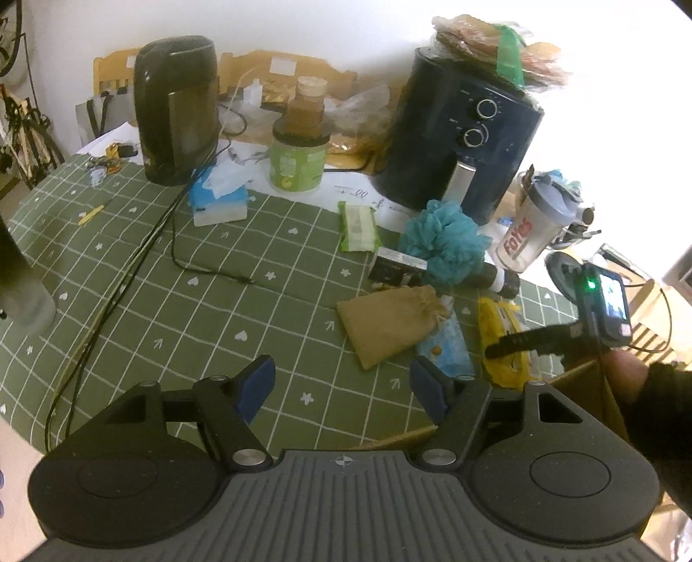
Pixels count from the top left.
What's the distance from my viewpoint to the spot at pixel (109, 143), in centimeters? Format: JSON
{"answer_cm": 56.5}
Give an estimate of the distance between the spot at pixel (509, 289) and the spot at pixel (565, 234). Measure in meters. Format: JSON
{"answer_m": 0.238}
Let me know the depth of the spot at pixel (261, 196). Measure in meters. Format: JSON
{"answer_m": 0.531}
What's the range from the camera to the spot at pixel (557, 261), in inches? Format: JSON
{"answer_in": 23.2}
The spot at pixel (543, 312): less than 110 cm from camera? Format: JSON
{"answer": true}
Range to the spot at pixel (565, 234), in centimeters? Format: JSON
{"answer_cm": 55.7}
